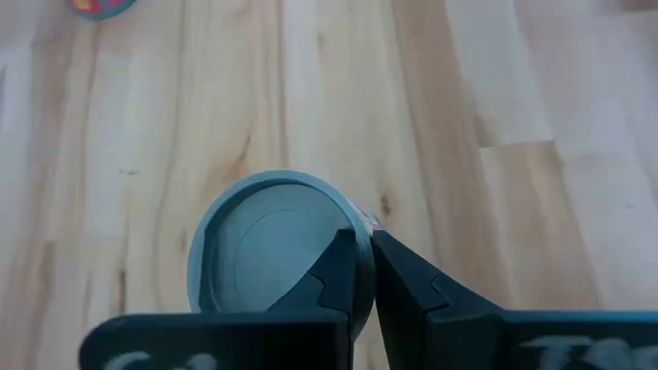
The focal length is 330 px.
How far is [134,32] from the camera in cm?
23.4

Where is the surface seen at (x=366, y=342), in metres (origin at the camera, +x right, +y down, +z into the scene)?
(0.018, 0.080, 0.171)

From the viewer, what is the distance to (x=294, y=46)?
0.221m

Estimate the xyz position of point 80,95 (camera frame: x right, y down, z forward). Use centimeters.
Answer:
(-17.1, -6.3, 22.4)

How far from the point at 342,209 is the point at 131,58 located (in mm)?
212

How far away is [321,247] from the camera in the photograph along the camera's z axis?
4.28 inches

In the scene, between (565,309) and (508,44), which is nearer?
(565,309)

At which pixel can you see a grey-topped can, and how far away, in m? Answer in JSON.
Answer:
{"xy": [269, 252], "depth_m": 0.113}

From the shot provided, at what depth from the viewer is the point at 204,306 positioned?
0.111 meters

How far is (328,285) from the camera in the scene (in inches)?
2.71

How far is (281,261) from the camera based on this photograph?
11.1 centimetres

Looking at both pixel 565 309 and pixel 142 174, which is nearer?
pixel 565 309

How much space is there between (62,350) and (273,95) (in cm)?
18.9

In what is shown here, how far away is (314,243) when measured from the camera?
0.109 m

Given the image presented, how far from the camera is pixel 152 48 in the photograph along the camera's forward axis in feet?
0.753

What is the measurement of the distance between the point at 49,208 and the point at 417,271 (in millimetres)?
233

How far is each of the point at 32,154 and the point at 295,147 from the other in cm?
17.4
